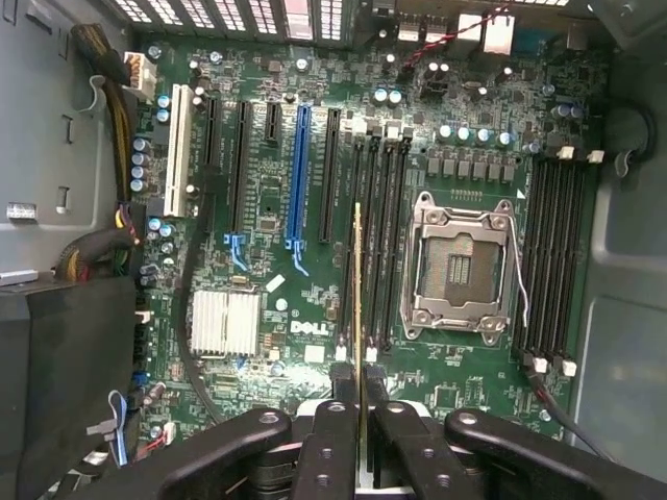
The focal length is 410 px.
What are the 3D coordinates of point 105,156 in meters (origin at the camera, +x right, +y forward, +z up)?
(-0.145, 0.261, 0.063)

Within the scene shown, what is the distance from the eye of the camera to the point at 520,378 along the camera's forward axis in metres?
0.29

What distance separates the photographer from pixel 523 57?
11.02 inches

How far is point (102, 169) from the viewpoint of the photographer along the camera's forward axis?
0.26 metres

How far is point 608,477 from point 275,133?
0.25 metres

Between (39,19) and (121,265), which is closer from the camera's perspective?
(39,19)

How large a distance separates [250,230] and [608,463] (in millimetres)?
240

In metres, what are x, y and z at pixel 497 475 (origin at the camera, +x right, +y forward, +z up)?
(0.039, 0.095, -0.052)

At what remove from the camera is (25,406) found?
0.17m

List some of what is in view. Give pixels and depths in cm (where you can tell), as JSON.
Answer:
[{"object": "CPU socket", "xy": [463, 266], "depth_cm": 28.5}, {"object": "motherboard", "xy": [270, 207], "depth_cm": 28.4}, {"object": "ram", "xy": [359, 302]}]

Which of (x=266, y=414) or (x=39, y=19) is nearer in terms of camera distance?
(x=266, y=414)

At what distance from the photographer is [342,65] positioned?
28.0 cm

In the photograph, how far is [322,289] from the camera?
0.29 metres

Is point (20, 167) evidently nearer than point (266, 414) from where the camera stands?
No

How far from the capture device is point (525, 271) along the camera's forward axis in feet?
0.93

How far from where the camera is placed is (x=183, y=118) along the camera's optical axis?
266 millimetres

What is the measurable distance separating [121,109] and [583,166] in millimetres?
308

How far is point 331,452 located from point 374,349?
0.634 feet
